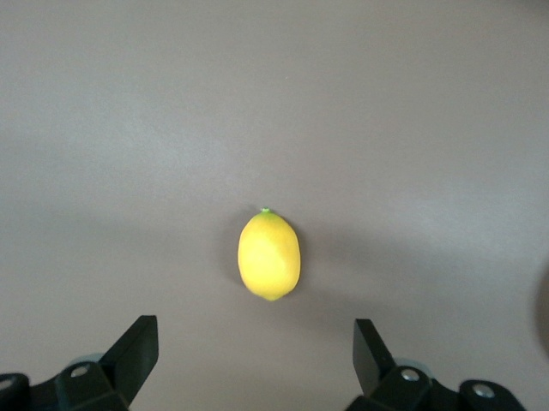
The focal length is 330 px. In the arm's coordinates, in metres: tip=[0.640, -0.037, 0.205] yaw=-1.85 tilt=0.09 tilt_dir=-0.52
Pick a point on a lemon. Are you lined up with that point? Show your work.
Lemon: at (269, 257)
Spot straight below the gripper: (263, 275)
Error right in the image ≈ 0.007 m
Error up in the image ≈ 0.016 m
Image right, in the arm's axes = (cos(yaw), sin(yaw)) = (cos(-1.85), sin(-1.85)) = (-0.276, -0.961)
Image up, in the arm's axes = (-sin(yaw), cos(yaw)) = (0.961, -0.276)
Move = error right × image right + error up × image up = 0.007 × (-0.276, -0.961) + 0.016 × (0.961, -0.276) = (0.013, -0.011) m
Target = tip + move = (0.640, -0.037) + (0.013, -0.011) = (0.653, -0.048) m
Distance to move = √(0.013² + (-0.011)²) = 0.017 m
Lined up (within 0.02 m)? 0.017 < 0.02, so yes
